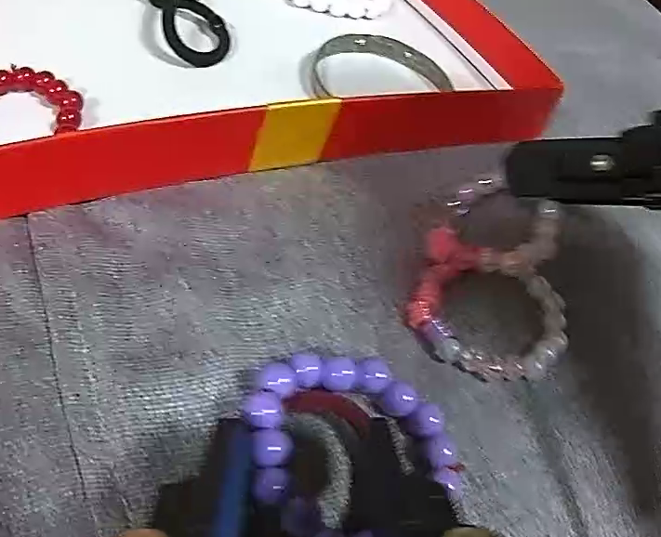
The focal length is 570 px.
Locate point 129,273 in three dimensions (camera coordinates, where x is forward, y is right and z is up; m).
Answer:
(0.156, -0.057, -0.001)

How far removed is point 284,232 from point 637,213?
0.555 feet

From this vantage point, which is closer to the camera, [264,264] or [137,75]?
[264,264]

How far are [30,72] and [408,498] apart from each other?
19.7 cm

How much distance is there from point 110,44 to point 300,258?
135 millimetres

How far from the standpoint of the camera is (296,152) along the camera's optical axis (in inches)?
7.57

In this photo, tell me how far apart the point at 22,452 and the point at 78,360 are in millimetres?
29

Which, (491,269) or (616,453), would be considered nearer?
(616,453)

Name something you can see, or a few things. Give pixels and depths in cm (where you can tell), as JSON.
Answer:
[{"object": "black hair tie", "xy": [190, 19]}, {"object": "metal bangle", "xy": [378, 65]}, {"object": "purple bead bracelet", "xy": [343, 385]}, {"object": "red box", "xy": [296, 136], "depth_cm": 18.6}, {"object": "red bead bracelet", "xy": [3, 111]}]

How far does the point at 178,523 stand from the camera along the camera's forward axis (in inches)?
3.32

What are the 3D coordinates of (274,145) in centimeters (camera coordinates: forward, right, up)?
(18.5, -1.8, 4.1)

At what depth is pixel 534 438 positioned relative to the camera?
0.511 ft

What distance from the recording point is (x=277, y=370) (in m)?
0.137

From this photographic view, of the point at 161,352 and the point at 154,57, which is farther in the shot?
the point at 154,57

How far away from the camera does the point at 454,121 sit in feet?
0.703

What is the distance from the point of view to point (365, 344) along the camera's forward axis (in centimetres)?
16.0

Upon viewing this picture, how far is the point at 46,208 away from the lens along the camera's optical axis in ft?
0.533

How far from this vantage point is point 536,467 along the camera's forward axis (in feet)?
0.494
